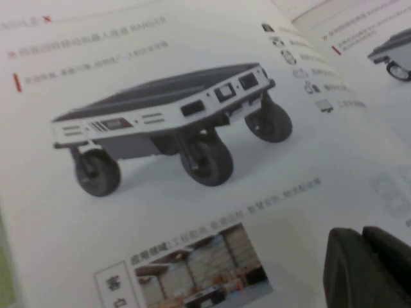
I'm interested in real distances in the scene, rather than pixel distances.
Give an estimate of the distance between the spot at pixel (x=368, y=239) and the spot at pixel (x=354, y=246).

0.9cm

Depth estimate for the spot at pixel (x=398, y=250), please.

9.0cm

Guess how far the spot at pixel (x=408, y=253) is from the lens.

8.9cm

